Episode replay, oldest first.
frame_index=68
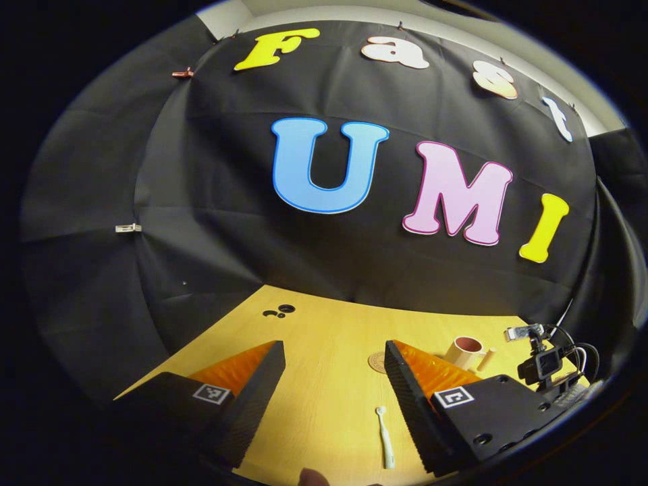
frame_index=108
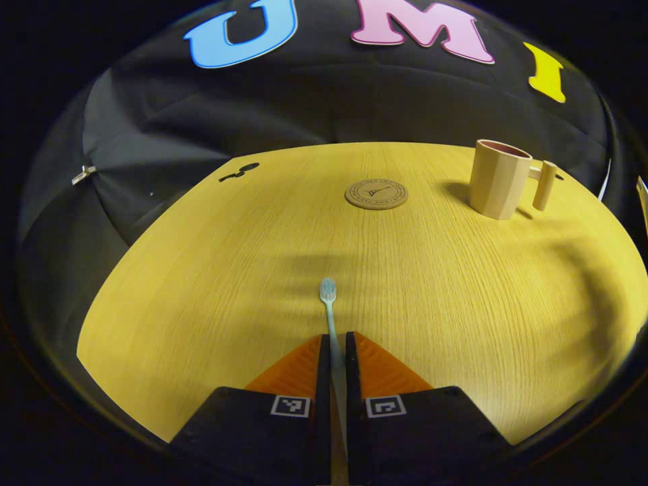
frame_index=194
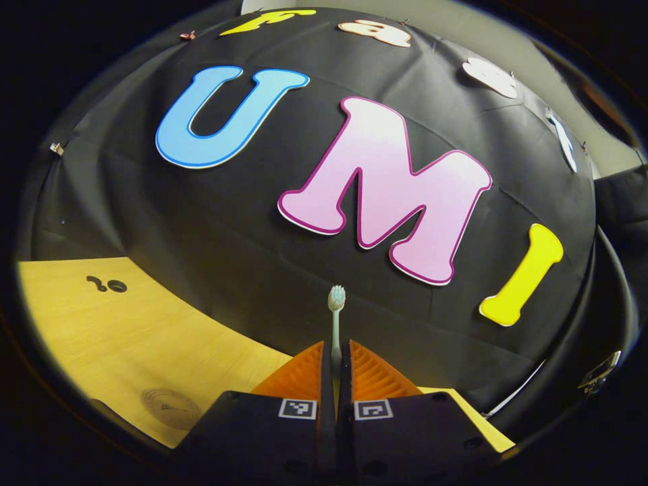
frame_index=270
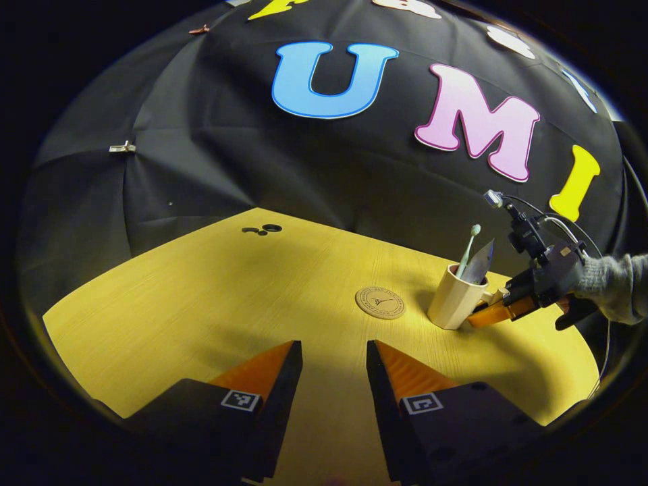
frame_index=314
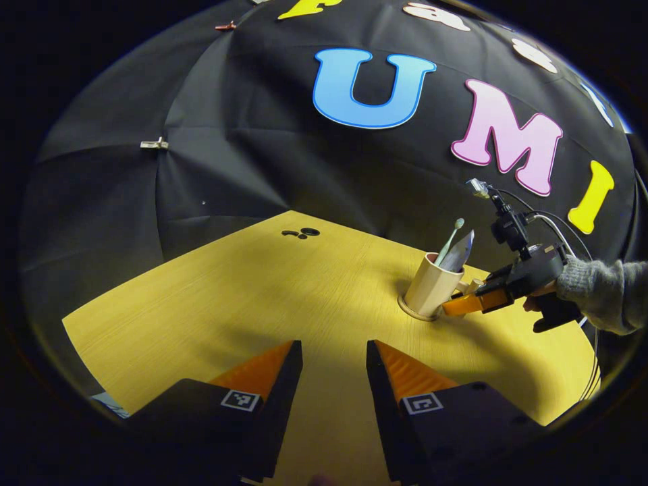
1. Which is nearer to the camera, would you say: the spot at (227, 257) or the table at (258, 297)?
The table at (258, 297)
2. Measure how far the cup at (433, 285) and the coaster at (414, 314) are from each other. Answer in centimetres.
7.2 centimetres
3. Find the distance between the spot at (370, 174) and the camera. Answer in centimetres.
56.3 centimetres
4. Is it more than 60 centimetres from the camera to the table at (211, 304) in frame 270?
No
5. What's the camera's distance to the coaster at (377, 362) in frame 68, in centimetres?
42.6 centimetres
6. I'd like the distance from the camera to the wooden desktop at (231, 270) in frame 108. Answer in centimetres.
22.2 centimetres
